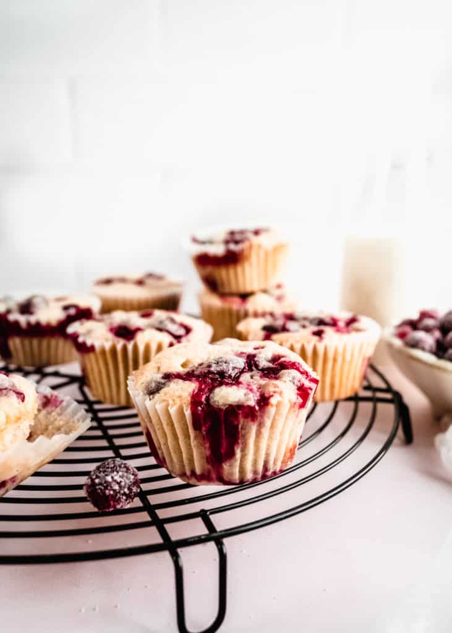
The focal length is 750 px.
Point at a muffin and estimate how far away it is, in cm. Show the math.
Location: (223, 409)
Opposite edges: (138, 413), (311, 401)
Size in pixels = √((311 − 138)² + (413 − 401)²) = 173 px
Actual size ≈ 6.6 cm
Distance = focal length × actual size / size in pixels = 750 × 6.6 / 173 = 28.6 cm
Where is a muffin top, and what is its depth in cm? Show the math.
Location: (225, 378)
Opposite edges: (130, 379), (316, 376)
Size in pixels = √((316 − 130)² + (379 − 376)²) = 186 px
Actual size ≈ 7.2 cm
Distance = focal length × actual size / size in pixels = 750 × 7.2 / 186 = 29.0 cm
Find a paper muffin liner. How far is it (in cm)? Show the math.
Location: (193, 449)
Opposite edges: (144, 436), (295, 447)
Size in pixels = √((295 − 144)² + (447 − 436)²) = 151 px
Actual size ≈ 5.8 cm
Distance = focal length × actual size / size in pixels = 750 × 5.8 / 151 = 28.8 cm
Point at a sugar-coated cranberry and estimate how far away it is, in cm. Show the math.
Location: (112, 484)
Opposite edges: (89, 500), (135, 470)
Size in pixels = √((135 − 89)² + (500 − 470)²) = 55 px
Actual size ≈ 1.9 cm
Distance = focal length × actual size / size in pixels = 750 × 1.9 / 55 = 25.9 cm
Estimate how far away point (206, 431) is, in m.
0.276
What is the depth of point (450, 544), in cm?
28.7
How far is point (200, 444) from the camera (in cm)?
28.1
